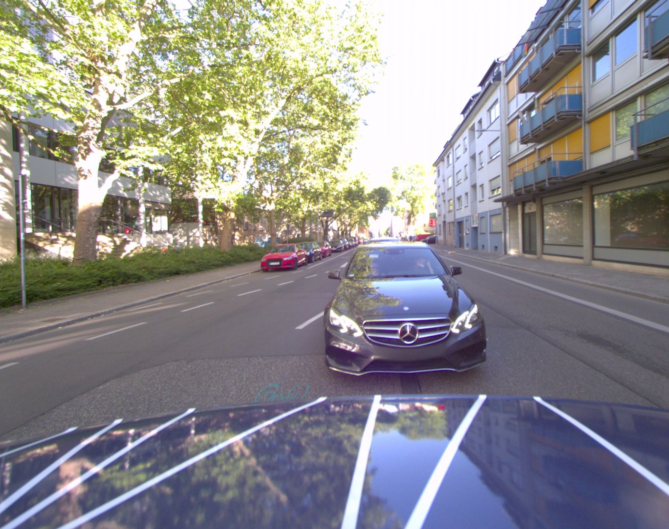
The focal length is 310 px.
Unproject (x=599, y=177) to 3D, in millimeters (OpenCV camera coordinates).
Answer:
(9370, -3032, 9439)

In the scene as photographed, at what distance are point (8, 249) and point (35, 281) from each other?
9351 mm

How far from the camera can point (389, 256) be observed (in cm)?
495

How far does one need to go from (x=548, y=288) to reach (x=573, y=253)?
571 centimetres

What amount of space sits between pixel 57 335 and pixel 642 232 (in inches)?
921

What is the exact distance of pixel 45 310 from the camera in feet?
30.1

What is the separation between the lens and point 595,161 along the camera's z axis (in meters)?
10.8

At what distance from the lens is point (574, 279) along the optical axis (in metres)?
9.67

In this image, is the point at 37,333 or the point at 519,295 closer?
the point at 37,333

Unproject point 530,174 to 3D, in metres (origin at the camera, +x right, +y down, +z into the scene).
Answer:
(9.52, -4.34, 13.43)

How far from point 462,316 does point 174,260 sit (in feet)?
49.7

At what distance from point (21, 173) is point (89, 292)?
1196cm

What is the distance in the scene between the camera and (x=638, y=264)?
9112mm

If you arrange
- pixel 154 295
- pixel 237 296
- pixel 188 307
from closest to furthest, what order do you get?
pixel 188 307
pixel 237 296
pixel 154 295

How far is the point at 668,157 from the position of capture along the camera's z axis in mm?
6968

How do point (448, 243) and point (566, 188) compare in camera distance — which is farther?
point (448, 243)

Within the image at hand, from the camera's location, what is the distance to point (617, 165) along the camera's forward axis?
8615 mm

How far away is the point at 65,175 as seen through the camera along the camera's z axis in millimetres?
23751

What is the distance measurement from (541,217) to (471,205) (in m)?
13.3

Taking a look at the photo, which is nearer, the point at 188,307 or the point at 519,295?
the point at 519,295

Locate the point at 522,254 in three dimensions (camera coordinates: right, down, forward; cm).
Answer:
(1165, -60, 1756)

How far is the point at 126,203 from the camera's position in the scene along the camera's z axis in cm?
3420

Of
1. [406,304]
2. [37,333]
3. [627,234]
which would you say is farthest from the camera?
[627,234]
